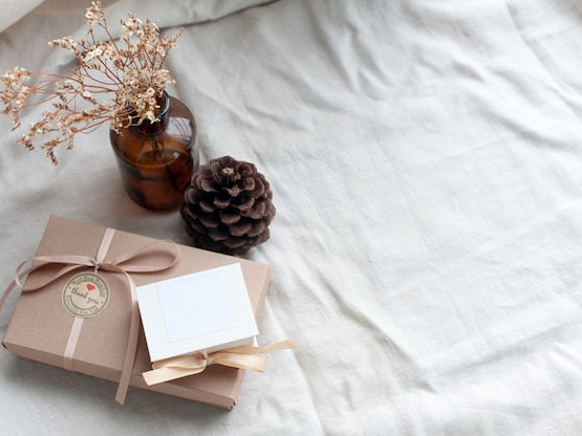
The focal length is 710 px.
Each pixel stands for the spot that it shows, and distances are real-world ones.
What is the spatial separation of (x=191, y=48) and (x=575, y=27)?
0.59 m

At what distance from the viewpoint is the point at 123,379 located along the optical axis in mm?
822

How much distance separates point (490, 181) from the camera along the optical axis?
1007 mm

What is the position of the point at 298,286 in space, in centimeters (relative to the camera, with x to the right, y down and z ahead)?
(1, 9, 94)

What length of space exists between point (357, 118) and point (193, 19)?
0.28m

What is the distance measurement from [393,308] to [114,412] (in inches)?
14.7

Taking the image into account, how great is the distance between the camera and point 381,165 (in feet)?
3.32

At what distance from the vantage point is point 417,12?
1.09 m

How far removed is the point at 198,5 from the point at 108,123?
0.22 meters

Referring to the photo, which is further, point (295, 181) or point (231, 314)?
point (295, 181)

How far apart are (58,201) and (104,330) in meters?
0.23

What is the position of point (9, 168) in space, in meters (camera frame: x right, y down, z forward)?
(-0.38, -0.07, 0.98)

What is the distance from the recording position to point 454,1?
3.62 feet

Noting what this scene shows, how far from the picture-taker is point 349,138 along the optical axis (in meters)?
1.02

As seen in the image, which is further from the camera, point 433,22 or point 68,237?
point 433,22

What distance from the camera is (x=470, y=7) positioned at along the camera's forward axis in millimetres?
1095

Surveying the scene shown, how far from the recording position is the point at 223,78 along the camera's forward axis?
104 cm

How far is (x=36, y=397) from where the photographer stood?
869 mm

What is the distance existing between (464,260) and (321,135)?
26cm

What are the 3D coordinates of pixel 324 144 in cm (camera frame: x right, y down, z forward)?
(5, -11, 102)

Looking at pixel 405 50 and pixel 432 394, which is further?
pixel 405 50
